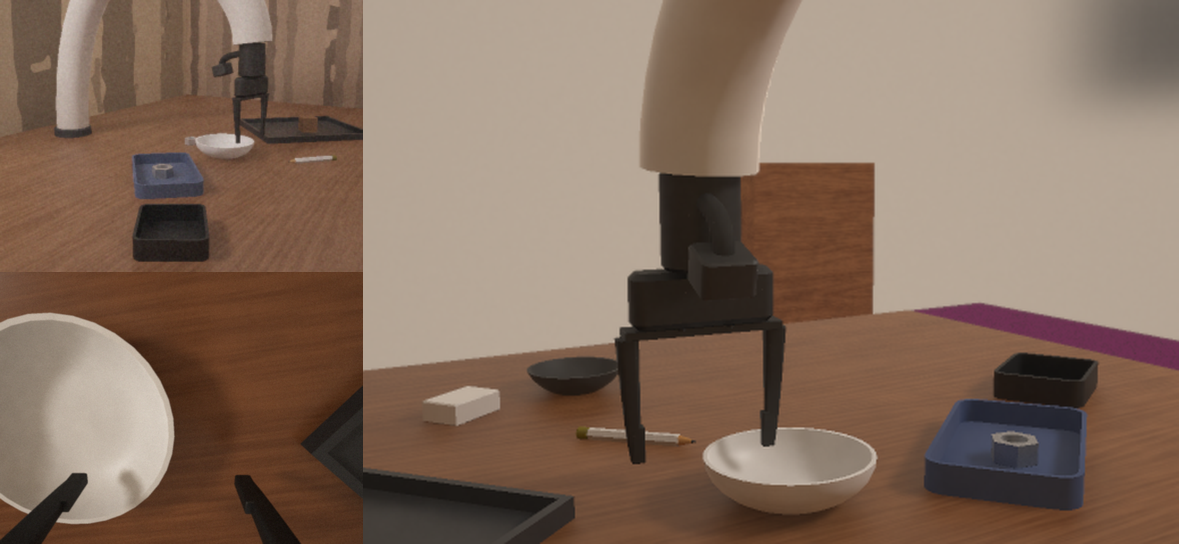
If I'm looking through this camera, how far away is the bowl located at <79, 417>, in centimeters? 15.7 centimetres
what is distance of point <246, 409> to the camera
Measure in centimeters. 15.9 centimetres
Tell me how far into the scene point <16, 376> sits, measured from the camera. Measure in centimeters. 14.4 centimetres
